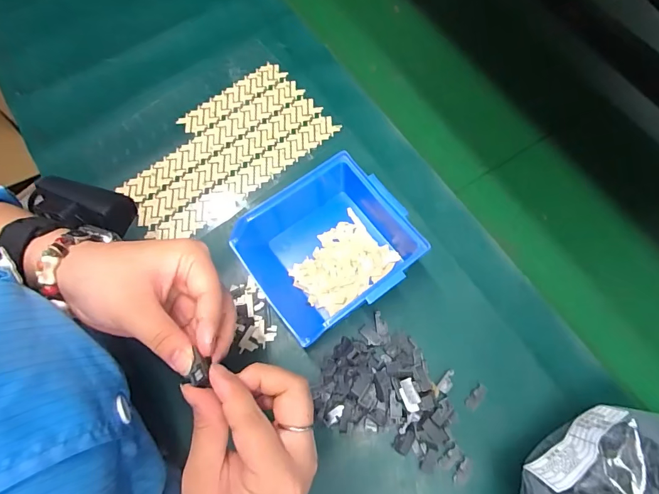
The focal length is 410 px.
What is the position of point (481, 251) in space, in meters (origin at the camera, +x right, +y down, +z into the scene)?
(0.148, 0.005, 0.397)

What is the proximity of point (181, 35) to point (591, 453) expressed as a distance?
0.591 m

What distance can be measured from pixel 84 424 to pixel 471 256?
0.336 meters

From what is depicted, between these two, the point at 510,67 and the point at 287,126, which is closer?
the point at 287,126

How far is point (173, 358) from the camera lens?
0.234 metres

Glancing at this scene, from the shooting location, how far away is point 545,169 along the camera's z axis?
451mm

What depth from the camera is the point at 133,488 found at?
261 mm

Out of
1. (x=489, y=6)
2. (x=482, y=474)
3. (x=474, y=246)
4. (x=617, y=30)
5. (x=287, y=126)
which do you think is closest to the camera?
(x=482, y=474)

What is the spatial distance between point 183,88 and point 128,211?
24.4cm

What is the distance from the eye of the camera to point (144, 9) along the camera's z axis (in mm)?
538

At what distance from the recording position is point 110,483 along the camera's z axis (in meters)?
0.224

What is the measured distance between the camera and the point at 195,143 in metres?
0.456

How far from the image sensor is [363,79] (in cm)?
48.7

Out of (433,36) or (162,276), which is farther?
(433,36)

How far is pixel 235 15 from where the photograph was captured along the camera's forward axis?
0.526 m

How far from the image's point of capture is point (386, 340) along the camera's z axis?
0.373 metres

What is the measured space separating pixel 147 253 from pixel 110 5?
1.521 feet

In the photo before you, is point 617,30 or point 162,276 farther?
point 617,30

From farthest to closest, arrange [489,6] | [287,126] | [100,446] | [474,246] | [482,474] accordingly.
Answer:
[489,6]
[287,126]
[474,246]
[482,474]
[100,446]

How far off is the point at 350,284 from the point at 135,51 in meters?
0.397

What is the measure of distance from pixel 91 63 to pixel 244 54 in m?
0.186

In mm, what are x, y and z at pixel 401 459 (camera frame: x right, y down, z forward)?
(61, 179, 344)

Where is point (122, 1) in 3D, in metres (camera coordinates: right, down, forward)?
(-0.275, -0.326, 0.542)
